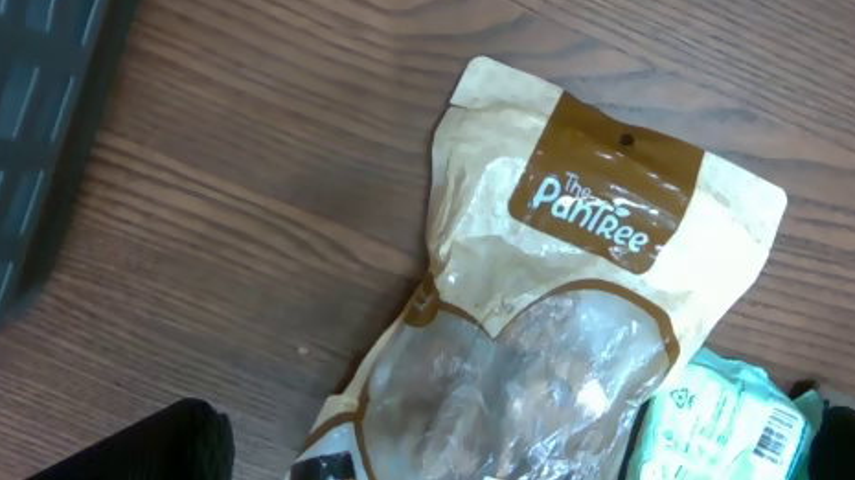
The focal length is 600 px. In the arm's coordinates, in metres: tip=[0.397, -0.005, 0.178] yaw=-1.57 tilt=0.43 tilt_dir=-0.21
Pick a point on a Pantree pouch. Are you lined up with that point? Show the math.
Pantree pouch: pixel (604, 228)
Spot straight below the gripper: (476, 294)
Gap right in the picture ≈ 0.054 m
Gap up in the picture ≈ 0.026 m
Picture right, in the arm's axes = (cos(yaw), sin(yaw)) = (cos(-1.57), sin(-1.57)) = (0.001, -1.000)
Picture up, in the arm's axes = (-sin(yaw), cos(yaw)) = (1.000, 0.001)
Move = gap right · picture right + gap up · picture up = 0.054 · (0.001, -1.000) + 0.026 · (1.000, 0.001) = (0.026, -0.054) m
New position = tip + move = (0.397, -0.005) + (0.026, -0.054) = (0.423, -0.059) m
Length of the move = √(0.026² + (-0.054)²) = 0.060 m
Lined up (within 0.02 m)? 0.060 ≥ 0.02, so no
